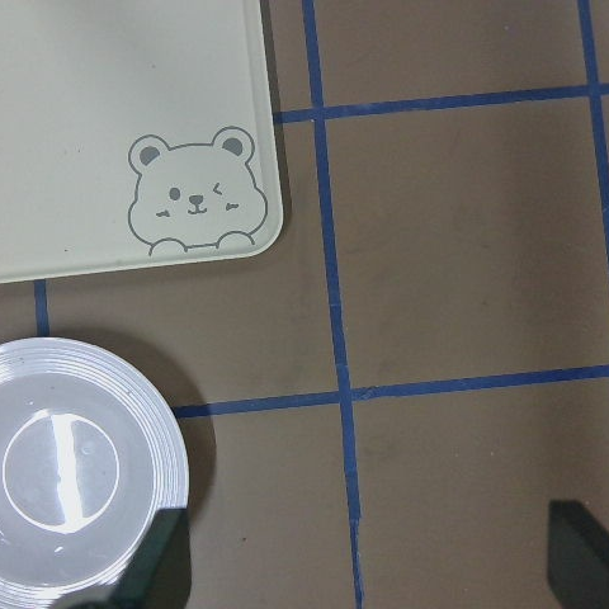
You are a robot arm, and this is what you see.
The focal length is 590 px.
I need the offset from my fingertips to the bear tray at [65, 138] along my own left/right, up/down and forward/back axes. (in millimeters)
left: 226 / up: 158 / forward: 350
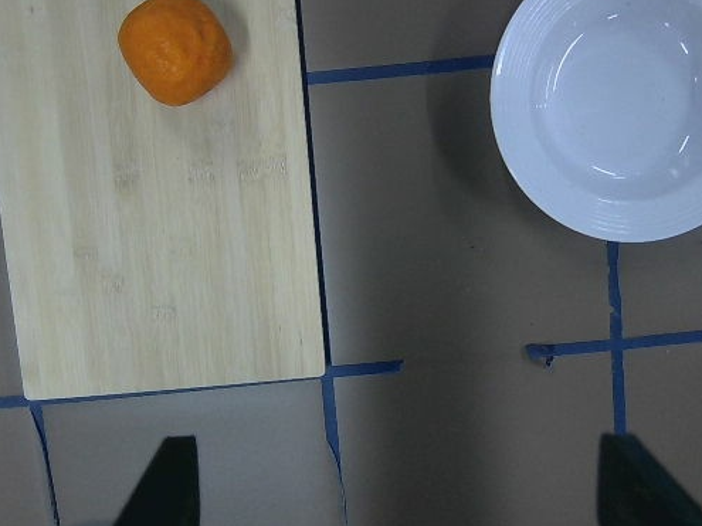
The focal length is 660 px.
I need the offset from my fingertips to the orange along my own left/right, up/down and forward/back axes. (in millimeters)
left: 124 / up: 136 / forward: 284
